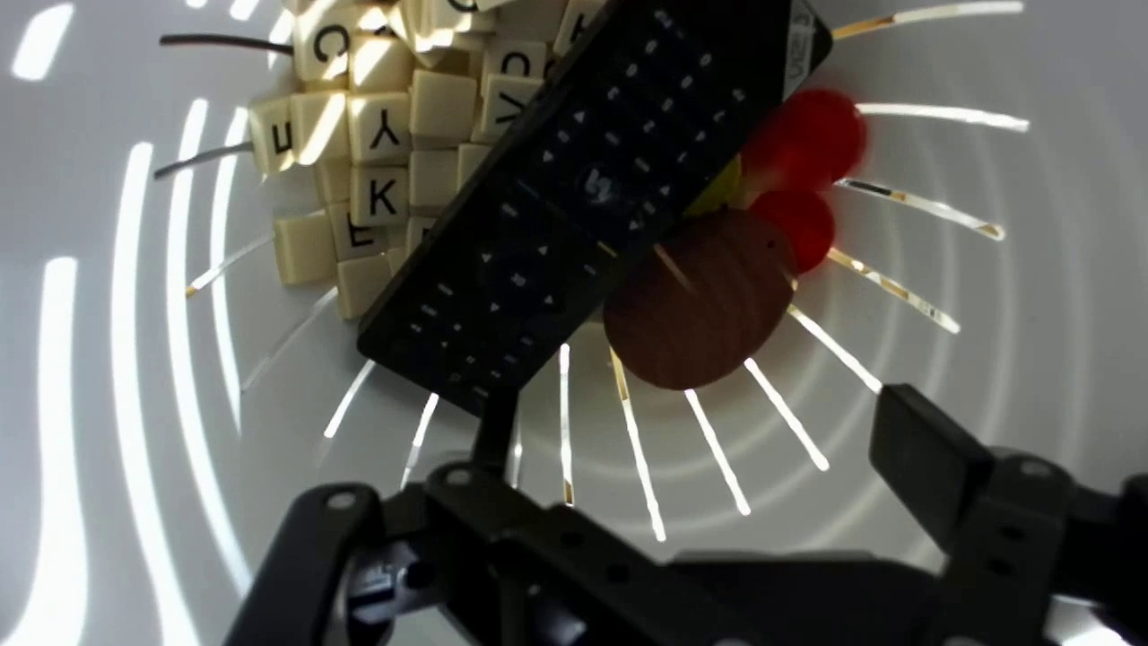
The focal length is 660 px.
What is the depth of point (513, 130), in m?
0.182
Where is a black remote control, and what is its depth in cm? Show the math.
Location: (574, 198)
Opposite edges: (516, 121), (655, 240)
Size in the image = √((655 - 516)² + (240 - 121)²) = 183 px
Actual size ≈ 5.4 cm
Depth = focal length · actual size / size in the image = 660 · 5.4 / 183 = 19.5 cm
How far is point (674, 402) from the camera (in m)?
0.254
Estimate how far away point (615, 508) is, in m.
0.233
